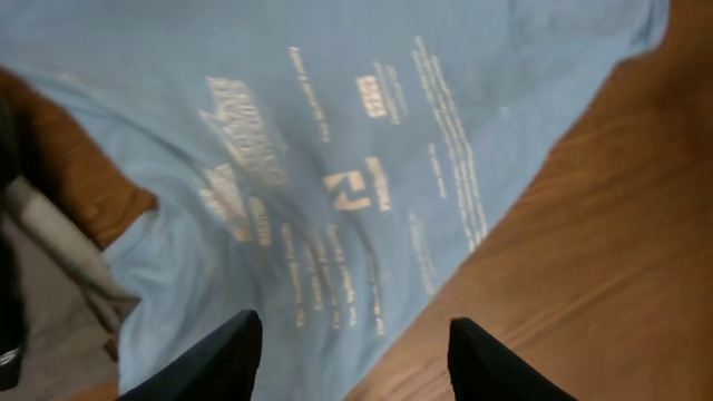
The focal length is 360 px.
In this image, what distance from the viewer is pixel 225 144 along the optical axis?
1.164 feet

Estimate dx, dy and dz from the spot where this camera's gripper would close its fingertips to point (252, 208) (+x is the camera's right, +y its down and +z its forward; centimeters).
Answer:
(-10.5, -2.6, 26.7)

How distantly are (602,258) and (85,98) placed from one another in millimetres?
557

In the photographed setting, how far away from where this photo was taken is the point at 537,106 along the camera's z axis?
1.237 ft

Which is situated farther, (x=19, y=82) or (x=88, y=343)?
(x=19, y=82)

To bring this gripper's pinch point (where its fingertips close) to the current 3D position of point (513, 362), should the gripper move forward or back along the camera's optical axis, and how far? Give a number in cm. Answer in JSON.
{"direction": "back", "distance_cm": 2.8}

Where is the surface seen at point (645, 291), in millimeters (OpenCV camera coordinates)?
(326, 102, 406)

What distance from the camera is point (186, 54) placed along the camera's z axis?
13.56 inches

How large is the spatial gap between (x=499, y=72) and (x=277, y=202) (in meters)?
0.262

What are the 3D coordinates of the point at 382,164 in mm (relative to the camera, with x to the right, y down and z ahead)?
(25, -38, 369)

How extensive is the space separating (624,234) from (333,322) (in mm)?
334

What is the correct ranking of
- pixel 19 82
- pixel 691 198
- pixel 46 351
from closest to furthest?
pixel 46 351
pixel 19 82
pixel 691 198

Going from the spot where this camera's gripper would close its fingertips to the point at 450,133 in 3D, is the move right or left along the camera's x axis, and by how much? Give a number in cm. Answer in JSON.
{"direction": "right", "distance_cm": 9.6}

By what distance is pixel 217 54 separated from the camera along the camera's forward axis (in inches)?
13.65

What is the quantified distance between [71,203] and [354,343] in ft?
1.028

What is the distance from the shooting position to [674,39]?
38.3cm

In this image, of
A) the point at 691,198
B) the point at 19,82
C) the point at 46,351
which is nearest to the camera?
the point at 46,351

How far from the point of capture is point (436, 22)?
0.361 metres

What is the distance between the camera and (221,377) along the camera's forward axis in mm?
71

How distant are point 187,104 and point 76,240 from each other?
15.9 cm

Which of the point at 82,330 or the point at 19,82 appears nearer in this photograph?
the point at 82,330

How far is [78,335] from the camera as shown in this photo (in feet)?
0.981

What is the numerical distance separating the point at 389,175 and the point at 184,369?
0.319m

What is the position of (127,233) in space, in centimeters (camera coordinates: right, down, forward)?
(-22.7, 3.1, 35.4)

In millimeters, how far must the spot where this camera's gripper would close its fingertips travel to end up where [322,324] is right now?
300

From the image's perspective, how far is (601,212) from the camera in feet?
1.291

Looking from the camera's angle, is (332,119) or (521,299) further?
(521,299)
